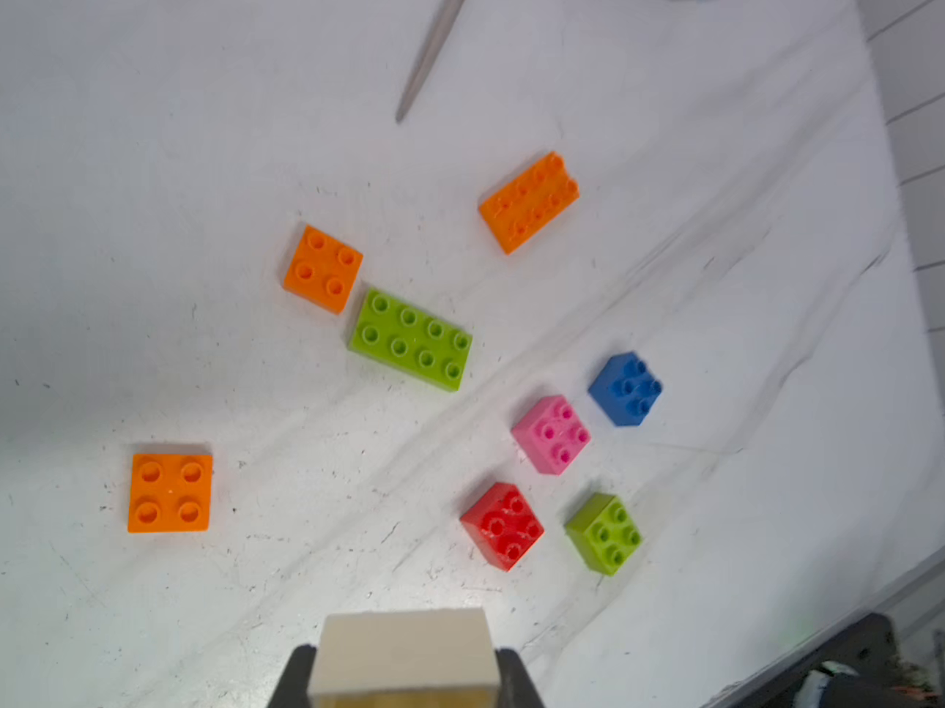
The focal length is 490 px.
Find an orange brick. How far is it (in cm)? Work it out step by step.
Pixel: (520, 209)
Opposite edges: (513, 180), (546, 223)
Apparent span = √((546 - 513)² + (223 - 180)²) = 54 px
Real span ≈ 3.0 cm
Depth = focal length × real span / apparent span = 490 × 3.0 / 54 = 27.2 cm
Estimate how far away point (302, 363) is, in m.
0.246
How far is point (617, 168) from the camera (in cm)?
32.8
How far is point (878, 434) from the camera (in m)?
0.411
